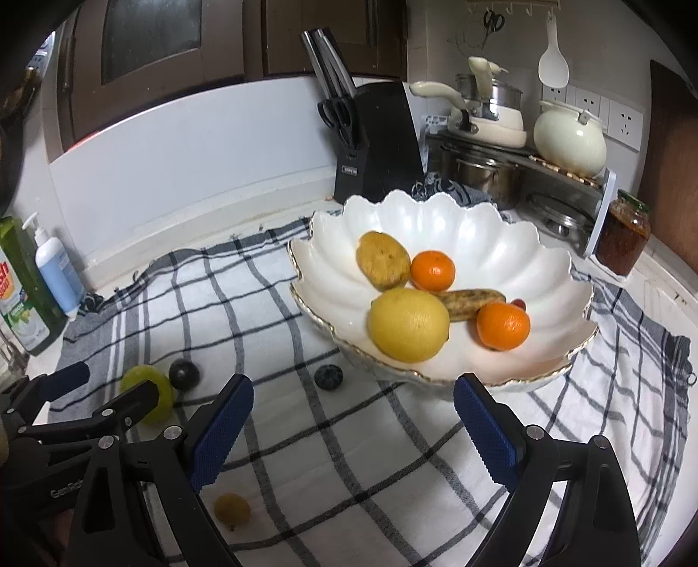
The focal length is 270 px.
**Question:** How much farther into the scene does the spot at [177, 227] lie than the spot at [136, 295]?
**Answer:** Something like 78 millimetres.

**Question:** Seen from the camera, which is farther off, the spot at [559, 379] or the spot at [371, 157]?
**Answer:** The spot at [371, 157] is the more distant one.

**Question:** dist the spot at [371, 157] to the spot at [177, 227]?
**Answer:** The distance is about 340 millimetres.

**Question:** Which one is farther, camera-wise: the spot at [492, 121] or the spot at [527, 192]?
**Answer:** The spot at [527, 192] is the farther one.

